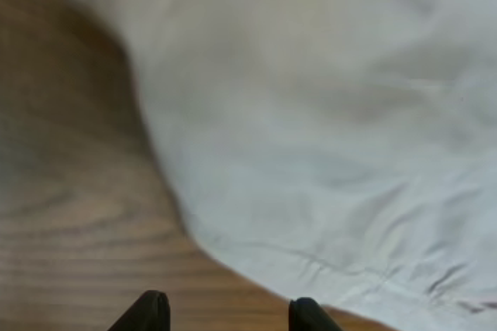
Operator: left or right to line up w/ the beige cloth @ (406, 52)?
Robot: right
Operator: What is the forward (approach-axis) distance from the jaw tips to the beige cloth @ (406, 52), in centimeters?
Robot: roughly 15.5 centimeters
